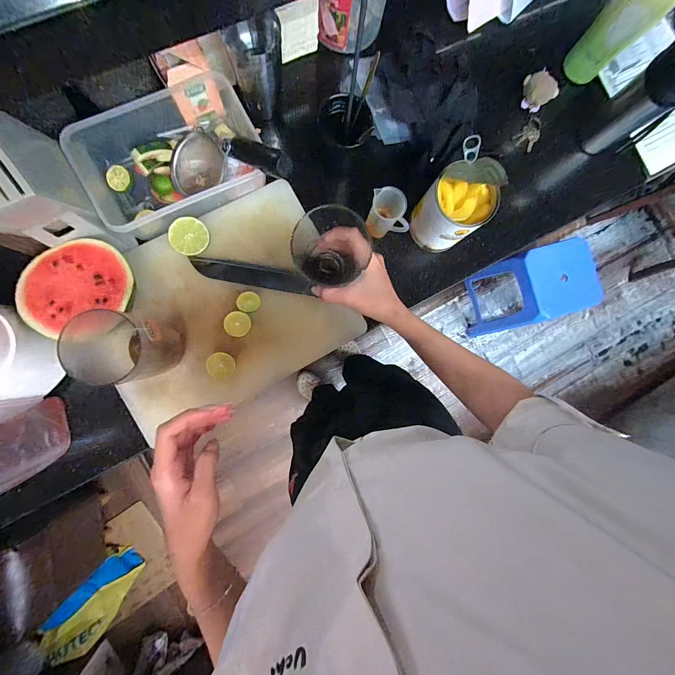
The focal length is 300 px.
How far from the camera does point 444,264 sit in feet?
2.894

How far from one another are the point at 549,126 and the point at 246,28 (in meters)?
0.649

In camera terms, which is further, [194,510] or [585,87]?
[585,87]

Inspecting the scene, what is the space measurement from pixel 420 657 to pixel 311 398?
3.823 feet

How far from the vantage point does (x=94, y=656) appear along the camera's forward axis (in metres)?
1.008

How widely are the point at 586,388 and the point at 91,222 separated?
6.449ft

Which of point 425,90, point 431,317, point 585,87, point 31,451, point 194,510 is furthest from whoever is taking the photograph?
point 431,317

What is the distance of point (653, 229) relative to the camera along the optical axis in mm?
1515

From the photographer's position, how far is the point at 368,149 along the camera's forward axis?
53.5 centimetres

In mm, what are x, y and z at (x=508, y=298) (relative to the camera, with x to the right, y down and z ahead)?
(830, -187, 1447)

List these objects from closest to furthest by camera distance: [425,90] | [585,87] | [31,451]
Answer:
[31,451]
[425,90]
[585,87]

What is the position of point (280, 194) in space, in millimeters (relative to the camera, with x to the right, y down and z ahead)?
(-95, -239, 498)

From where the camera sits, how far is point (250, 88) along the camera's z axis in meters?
0.464

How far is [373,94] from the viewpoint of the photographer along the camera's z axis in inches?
20.46

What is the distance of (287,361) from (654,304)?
198.2 cm

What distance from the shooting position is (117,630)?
1.080m

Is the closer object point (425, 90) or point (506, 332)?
point (425, 90)

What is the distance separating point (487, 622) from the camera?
0.140 meters

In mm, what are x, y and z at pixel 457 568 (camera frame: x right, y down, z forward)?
(68, 130, 168)

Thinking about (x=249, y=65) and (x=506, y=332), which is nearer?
(x=249, y=65)

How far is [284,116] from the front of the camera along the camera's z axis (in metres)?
0.522

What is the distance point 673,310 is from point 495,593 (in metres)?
2.172

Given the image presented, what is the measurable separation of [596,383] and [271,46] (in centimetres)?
185.7
